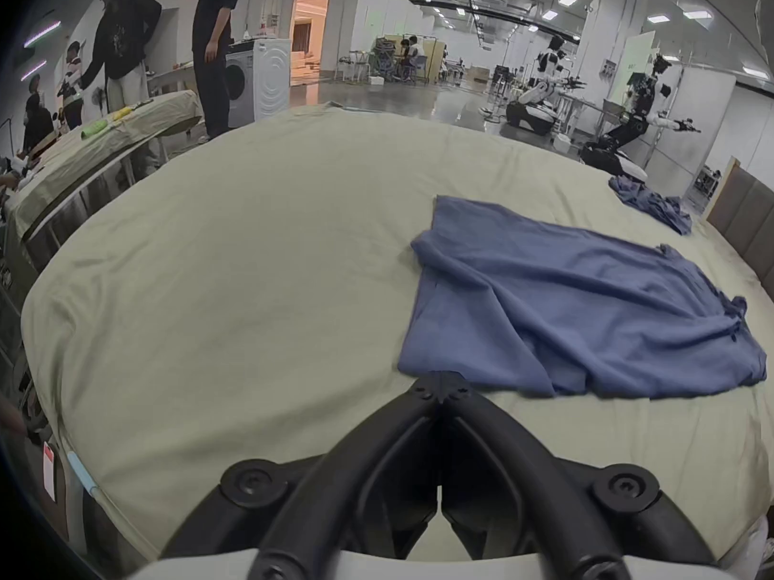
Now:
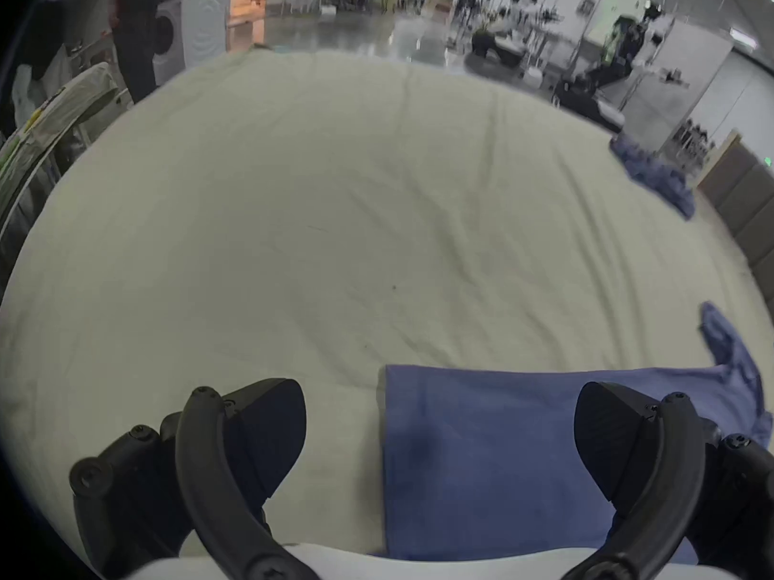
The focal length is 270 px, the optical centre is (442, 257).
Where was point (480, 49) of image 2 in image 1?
[514, 119]
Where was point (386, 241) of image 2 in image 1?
[433, 200]
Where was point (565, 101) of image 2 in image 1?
[588, 160]
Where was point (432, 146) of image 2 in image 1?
[462, 170]
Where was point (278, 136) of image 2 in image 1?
[368, 156]
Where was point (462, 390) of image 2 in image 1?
[467, 253]
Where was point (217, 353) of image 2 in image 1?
[338, 224]
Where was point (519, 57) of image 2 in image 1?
[550, 124]
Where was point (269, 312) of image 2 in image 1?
[370, 215]
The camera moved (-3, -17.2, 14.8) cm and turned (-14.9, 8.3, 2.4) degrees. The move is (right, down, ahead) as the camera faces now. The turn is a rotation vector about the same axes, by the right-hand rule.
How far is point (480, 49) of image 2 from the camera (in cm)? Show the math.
Same point in image 1: (514, 119)
Lens distortion: too large to triangulate
Estimated depth ≈ 289.6 cm
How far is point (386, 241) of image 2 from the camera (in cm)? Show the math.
Same point in image 1: (433, 200)
Lens distortion: small
With the camera's turn undone = (433, 200) rotated by (14.9, -8.3, -2.4) degrees = (386, 120)
Parallax in y = 120 - 241 = -121 px
Pixels from centre = 120 - 257 = -137 px
Depth = (focal length * move down - pixels from centre * move ahead) / parallax = (270 * (-17.2) - (-137) * 14.8) / (-121) = (-4644 - (-2027.6)) / (-121) = -2616.4 / (-121) = 21.6 cm
